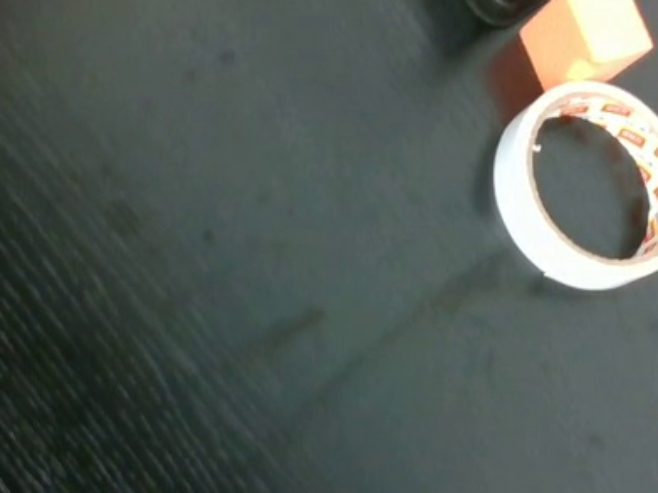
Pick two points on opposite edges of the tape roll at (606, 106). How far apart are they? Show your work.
Actual span ≈ 9.3 cm
Opposite edges: (546, 94), (638, 278)
Span in the image = √((638 - 546)² + (278 - 94)²) = 206 px
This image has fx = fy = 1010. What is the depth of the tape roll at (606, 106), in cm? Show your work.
Distance = focal length · actual span / span in the image = 1010 · 9.3 / 206 = 45.6 cm
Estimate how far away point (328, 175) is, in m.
0.426
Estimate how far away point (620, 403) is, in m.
0.464
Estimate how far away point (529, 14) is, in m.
0.488
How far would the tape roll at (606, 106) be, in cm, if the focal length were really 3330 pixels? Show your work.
Distance = focal length · actual span / span in the image = 3330 · 9.3 / 206 = 150.3 cm
